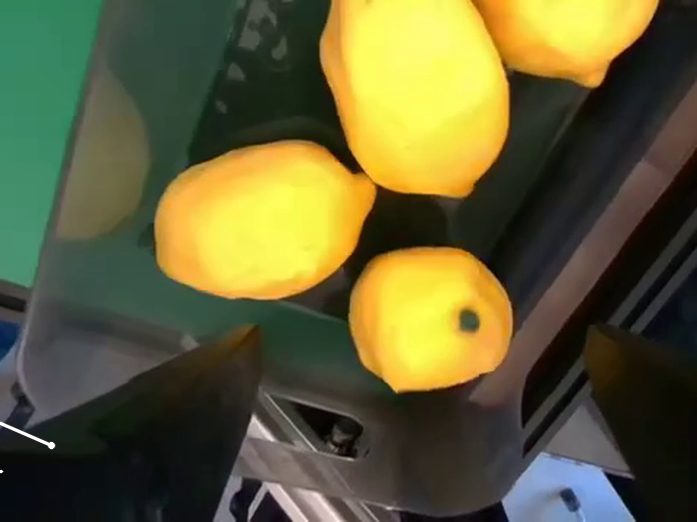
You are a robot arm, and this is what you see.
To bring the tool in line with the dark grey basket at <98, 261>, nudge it left.
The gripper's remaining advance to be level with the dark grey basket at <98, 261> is 71 millimeters.
